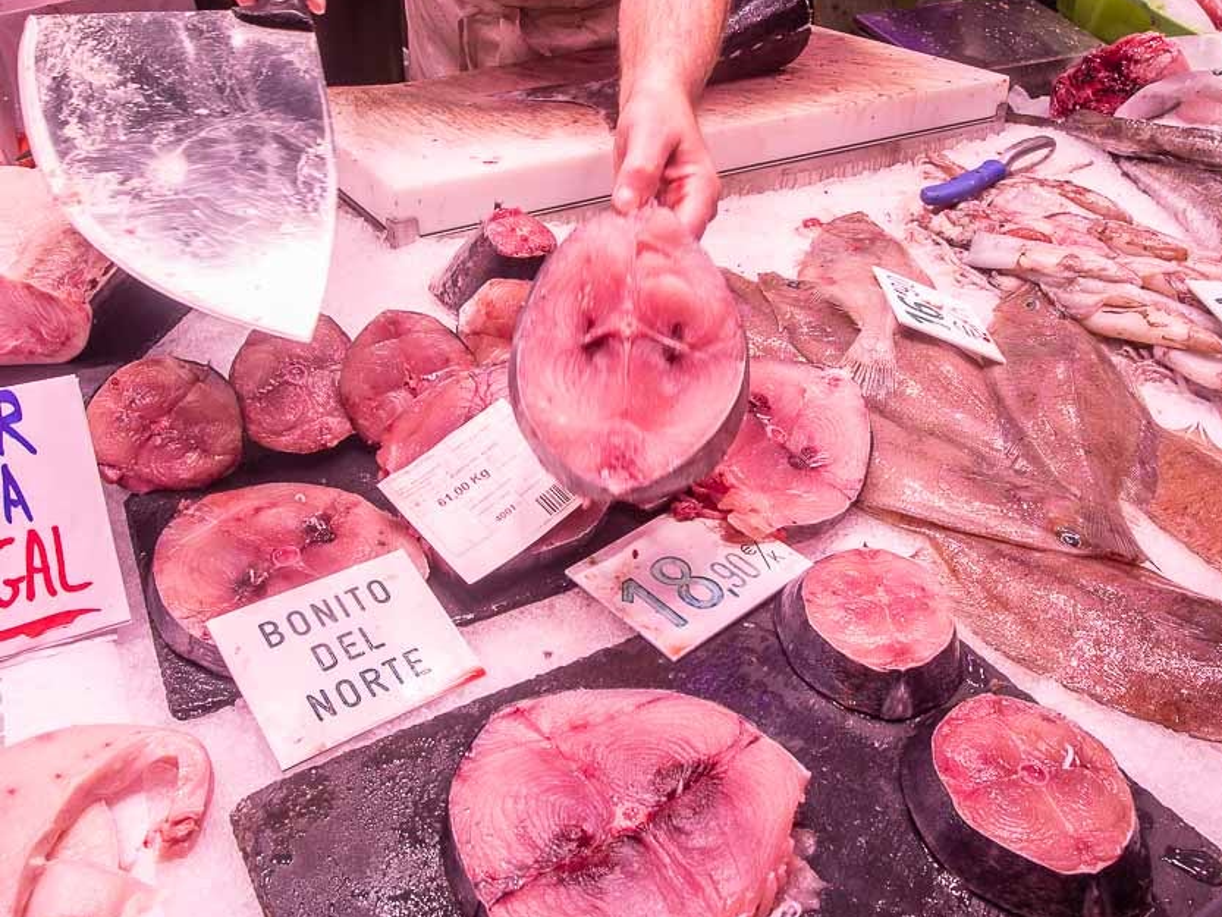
The camera is separated from the small blue-handled knife by 55.2 inches.
The pink tuna steak at [622, 838] appears at a camera distance of 27.7 inches.
The range from the camera to point [424, 229] is 47.4 inches.
